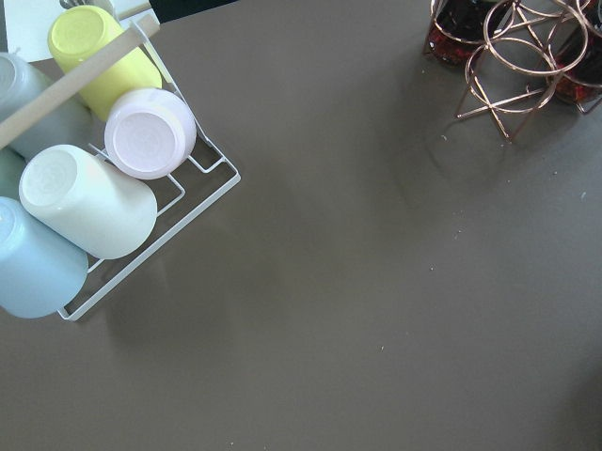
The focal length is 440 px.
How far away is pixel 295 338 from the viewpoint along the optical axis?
1.378 ft

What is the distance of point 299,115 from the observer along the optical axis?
49.6cm

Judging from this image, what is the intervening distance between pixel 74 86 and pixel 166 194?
20.2 cm

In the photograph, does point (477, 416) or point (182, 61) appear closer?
point (477, 416)

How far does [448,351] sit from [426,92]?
28.2 cm

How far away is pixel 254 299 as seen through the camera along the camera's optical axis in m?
0.43

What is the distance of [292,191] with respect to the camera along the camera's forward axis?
0.47 meters

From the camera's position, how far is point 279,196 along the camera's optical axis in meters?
0.47

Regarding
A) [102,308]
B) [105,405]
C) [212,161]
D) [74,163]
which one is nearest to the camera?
[74,163]

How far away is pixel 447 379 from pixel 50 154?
376mm

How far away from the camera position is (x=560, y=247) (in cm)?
42.9

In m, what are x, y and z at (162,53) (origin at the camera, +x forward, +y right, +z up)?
(0.537, -0.171, 0.215)

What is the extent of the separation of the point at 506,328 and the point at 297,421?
21.2 centimetres

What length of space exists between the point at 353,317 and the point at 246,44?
0.35 meters

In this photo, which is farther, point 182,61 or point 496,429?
point 182,61

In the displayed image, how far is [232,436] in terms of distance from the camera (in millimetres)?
397

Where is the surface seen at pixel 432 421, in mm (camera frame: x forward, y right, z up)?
(389, 116, -172)

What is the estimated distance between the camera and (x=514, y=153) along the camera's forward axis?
1.521 ft

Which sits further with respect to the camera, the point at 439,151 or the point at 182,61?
the point at 182,61

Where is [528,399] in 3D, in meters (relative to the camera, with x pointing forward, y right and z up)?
(0.389, 0.202, -0.153)

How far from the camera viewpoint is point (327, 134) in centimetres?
48.6

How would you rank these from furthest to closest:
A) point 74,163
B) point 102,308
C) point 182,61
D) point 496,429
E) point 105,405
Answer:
point 182,61 > point 102,308 > point 105,405 > point 496,429 > point 74,163

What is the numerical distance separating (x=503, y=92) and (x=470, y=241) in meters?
0.18
